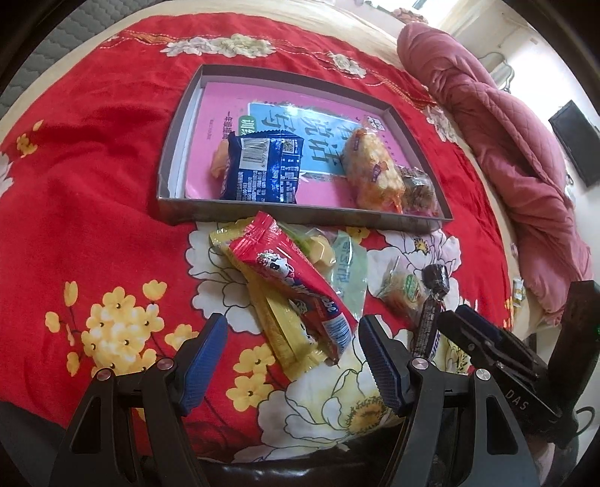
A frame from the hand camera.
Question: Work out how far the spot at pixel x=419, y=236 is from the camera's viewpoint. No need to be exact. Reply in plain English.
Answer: The spot at pixel x=419, y=236 appears at a camera distance of 10 inches.

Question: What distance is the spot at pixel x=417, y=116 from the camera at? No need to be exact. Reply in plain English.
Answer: The spot at pixel x=417, y=116 appears at a camera distance of 15 inches.

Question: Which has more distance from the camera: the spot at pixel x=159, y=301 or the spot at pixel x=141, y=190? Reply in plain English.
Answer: Comparing the spot at pixel x=159, y=301 and the spot at pixel x=141, y=190, the more distant object is the spot at pixel x=141, y=190.

